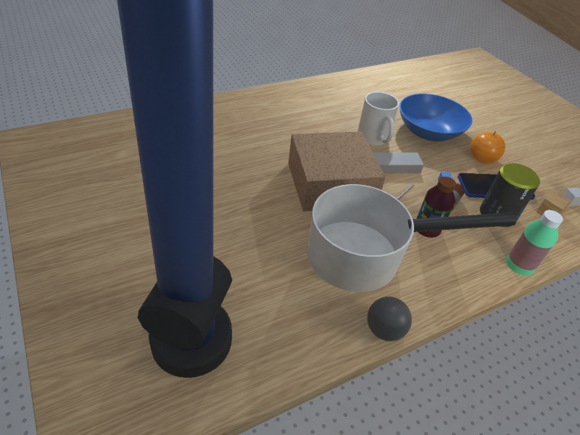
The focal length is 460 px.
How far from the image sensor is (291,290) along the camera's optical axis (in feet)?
2.503

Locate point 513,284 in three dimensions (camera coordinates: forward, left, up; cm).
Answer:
(81.5, -39.7, -11.9)

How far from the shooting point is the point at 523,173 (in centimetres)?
86.7

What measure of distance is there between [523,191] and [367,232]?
294mm

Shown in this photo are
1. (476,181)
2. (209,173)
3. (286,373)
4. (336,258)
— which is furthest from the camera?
(476,181)

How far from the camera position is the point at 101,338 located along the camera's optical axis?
672mm

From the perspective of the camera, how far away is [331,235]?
0.855 meters

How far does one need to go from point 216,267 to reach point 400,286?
0.347 m

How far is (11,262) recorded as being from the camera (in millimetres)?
1817

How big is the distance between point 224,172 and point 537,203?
2.198 feet

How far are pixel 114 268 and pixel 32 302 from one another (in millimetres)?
128

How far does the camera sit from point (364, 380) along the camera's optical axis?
159.6cm

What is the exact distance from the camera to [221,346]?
25.22 inches

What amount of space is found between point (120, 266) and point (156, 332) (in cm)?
22.1

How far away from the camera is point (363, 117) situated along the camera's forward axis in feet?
3.462

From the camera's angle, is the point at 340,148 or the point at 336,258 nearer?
the point at 336,258

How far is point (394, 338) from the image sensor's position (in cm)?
67.8

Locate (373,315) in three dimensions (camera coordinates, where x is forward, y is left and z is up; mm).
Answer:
(683, -125, -145)

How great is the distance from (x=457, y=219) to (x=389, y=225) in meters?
0.124

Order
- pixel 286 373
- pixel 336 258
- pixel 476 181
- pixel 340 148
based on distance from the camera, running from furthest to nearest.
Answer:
pixel 476 181
pixel 340 148
pixel 336 258
pixel 286 373

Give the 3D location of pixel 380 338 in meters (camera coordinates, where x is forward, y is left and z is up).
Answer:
(0.691, -0.137, -0.183)

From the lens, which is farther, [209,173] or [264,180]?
[264,180]

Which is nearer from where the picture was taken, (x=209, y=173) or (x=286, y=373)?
(x=209, y=173)
